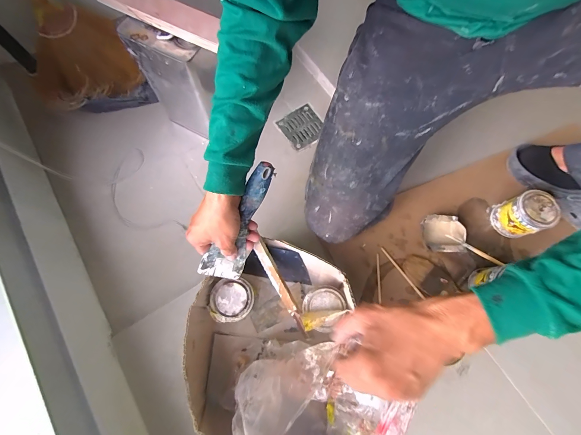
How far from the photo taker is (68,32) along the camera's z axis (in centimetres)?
68.9

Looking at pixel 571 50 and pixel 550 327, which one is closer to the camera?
pixel 550 327

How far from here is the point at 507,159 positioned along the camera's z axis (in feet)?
2.03

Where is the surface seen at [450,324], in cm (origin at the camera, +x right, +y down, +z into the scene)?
(13.9, 9.3, 24.4)

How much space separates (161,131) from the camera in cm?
69.8

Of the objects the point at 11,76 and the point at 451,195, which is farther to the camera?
the point at 11,76

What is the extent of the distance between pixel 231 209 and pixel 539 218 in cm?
55.0

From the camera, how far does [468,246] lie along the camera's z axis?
548 mm

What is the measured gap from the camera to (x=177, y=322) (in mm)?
569

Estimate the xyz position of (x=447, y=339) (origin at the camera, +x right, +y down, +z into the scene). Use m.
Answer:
(0.137, 0.106, 0.245)

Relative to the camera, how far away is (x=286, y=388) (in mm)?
381

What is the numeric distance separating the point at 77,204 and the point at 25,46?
18.09 inches

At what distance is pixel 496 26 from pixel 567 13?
64 millimetres

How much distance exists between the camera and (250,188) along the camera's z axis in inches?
15.56

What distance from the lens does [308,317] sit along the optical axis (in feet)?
1.45

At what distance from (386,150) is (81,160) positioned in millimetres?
689

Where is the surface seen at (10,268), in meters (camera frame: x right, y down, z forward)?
(-0.428, 0.078, 0.430)

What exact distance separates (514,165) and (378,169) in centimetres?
38.7

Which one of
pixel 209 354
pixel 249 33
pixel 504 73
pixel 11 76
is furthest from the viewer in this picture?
pixel 11 76

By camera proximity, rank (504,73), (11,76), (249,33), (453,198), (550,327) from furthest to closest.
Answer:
(11,76) > (453,198) > (504,73) > (249,33) > (550,327)

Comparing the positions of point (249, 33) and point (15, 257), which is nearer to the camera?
point (249, 33)

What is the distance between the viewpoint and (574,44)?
320 mm

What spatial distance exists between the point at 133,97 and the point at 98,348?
0.58 meters
